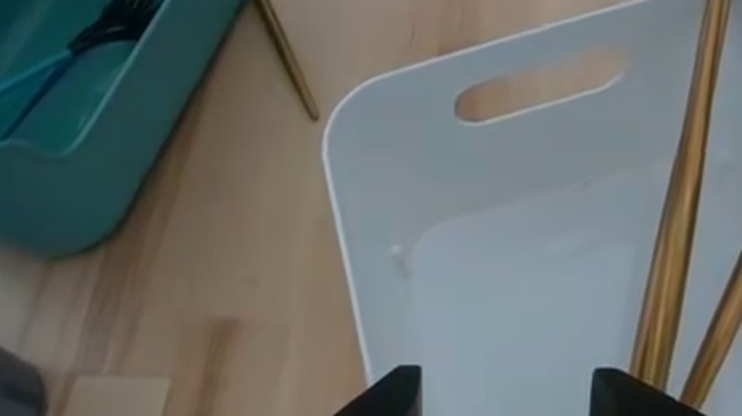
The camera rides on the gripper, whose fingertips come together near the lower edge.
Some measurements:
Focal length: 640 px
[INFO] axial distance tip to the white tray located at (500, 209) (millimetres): 154
